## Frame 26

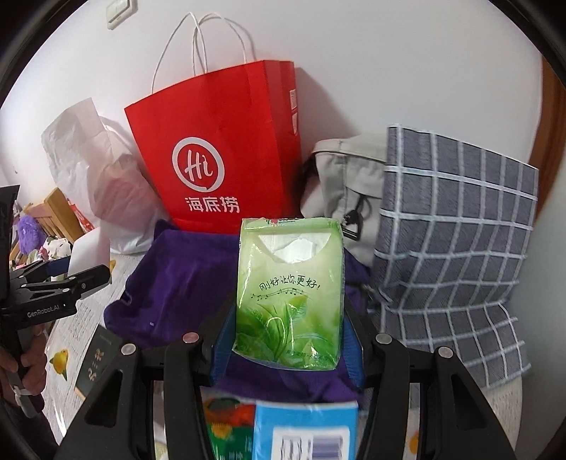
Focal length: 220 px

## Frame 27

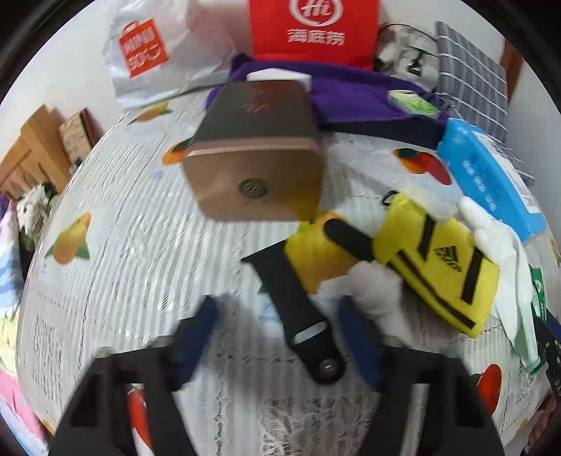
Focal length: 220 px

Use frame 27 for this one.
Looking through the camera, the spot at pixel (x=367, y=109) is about 7 in away.
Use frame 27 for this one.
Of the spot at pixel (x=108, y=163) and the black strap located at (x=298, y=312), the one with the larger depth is the spot at pixel (x=108, y=163).
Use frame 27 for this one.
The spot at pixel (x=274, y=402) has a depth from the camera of 4 in.
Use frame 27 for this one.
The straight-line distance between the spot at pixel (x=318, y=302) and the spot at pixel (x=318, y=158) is 3 in.
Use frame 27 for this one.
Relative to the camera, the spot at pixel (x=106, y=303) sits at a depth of 5 in.
